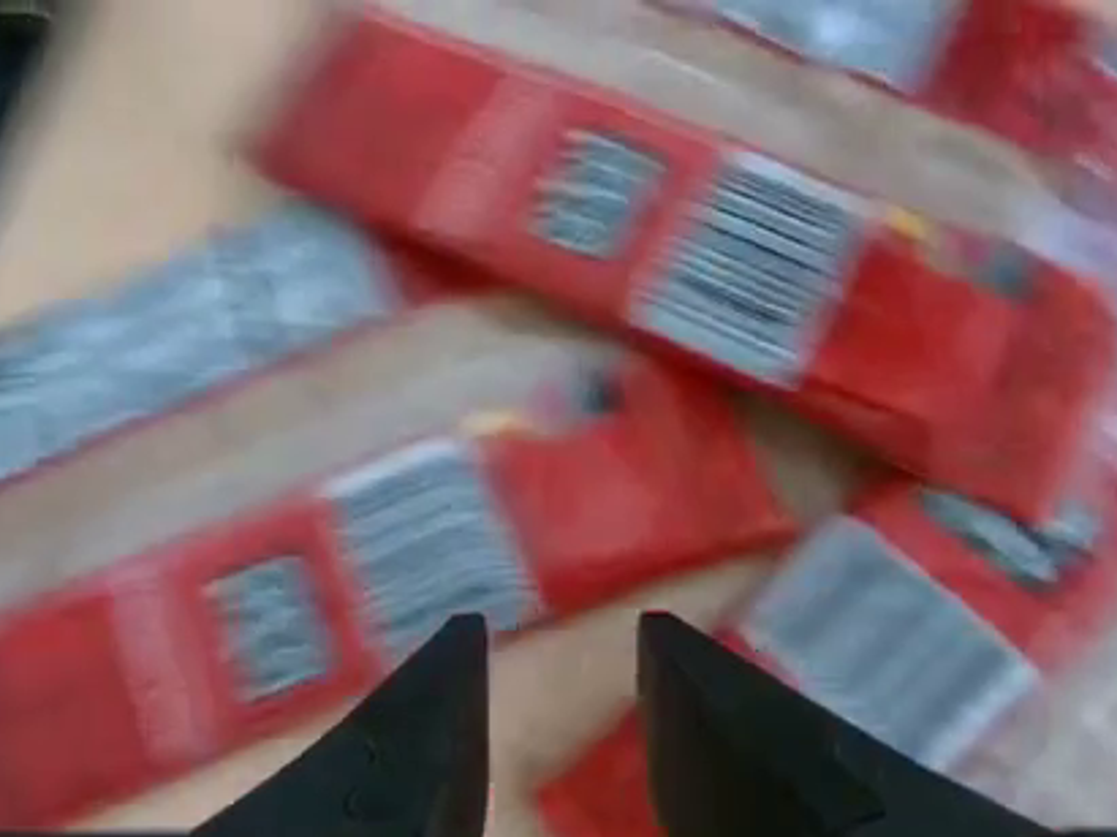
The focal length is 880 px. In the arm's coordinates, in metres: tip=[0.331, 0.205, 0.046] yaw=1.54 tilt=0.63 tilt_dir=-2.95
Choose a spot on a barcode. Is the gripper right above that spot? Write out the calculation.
Barcode: pixel (871, 637)
Spot straight below the gripper: (592, 673)
Error right in the picture ≈ 0.046 m
Error up in the picture ≈ 0.004 m
Picture right, in the arm's axes = (cos(yaw), sin(yaw)) = (cos(1.54), sin(1.54)) = (0.031, 1.000)
Picture up, in the arm's axes = (-sin(yaw), cos(yaw)) = (-1.000, 0.031)
Move = error right · picture right + error up · picture up = 0.046 · (0.031, 1.000) + 0.004 · (-1.000, 0.031) = (-0.003, 0.046) m
New position = tip + move = (0.331, 0.205) + (-0.003, 0.046) = (0.328, 0.251) m
Length of the move = √((-0.003)² + 0.046²) = 0.046 m
Lined up (within 0.02 m)? 0.046 ≥ 0.02, so no
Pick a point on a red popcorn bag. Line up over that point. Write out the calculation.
Red popcorn bag: pixel (854, 308)
Spot straight below the gripper: (592, 673)
Error right in the picture ≈ 0.047 m
Error up in the picture ≈ 0.060 m
Picture right, in the arm's axes = (cos(yaw), sin(yaw)) = (cos(1.54), sin(1.54)) = (0.031, 1.000)
Picture up, in the arm's axes = (-sin(yaw), cos(yaw)) = (-1.000, 0.031)
Move = error right · picture right + error up · picture up = 0.047 · (0.031, 1.000) + 0.060 · (-1.000, 0.031) = (-0.059, 0.049) m
New position = tip + move = (0.331, 0.205) + (-0.059, 0.049) = (0.272, 0.254) m
Length of the move = √((-0.059)² + 0.049²) = 0.077 m
Lined up before moving (within 0.02 m)? 0.077 ≥ 0.02, so no
